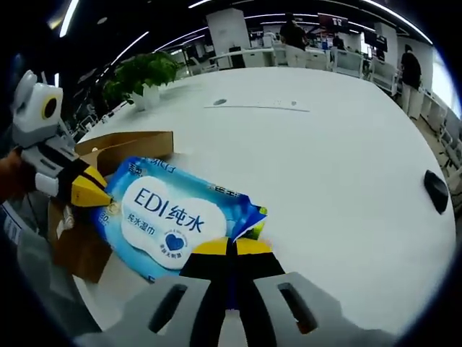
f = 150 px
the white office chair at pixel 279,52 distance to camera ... 79.7 inches
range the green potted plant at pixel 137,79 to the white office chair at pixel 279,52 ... 104.3 inches
